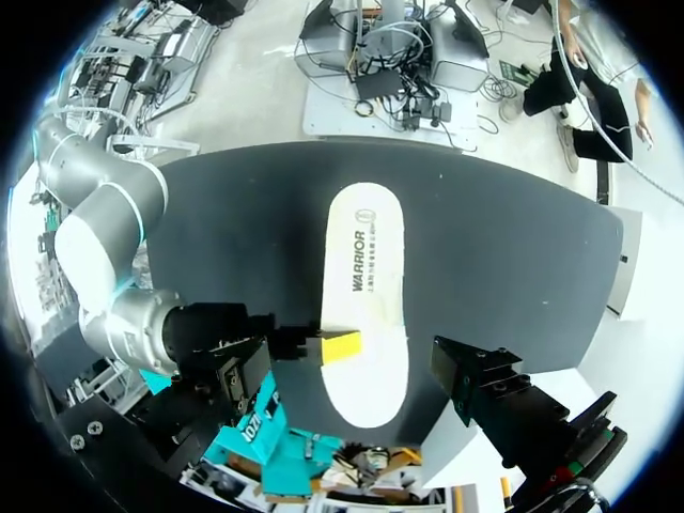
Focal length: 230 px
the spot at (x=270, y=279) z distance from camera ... 37.3 centimeters
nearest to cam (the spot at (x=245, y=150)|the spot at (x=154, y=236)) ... the spot at (x=245, y=150)
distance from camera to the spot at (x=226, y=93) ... 95.8 centimeters
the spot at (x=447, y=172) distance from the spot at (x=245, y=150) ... 32.3 centimeters
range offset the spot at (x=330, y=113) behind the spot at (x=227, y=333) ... 70.2 centimeters
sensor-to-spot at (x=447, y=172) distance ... 27.8 centimeters
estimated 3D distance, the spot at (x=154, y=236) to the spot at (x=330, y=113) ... 86.1 centimeters
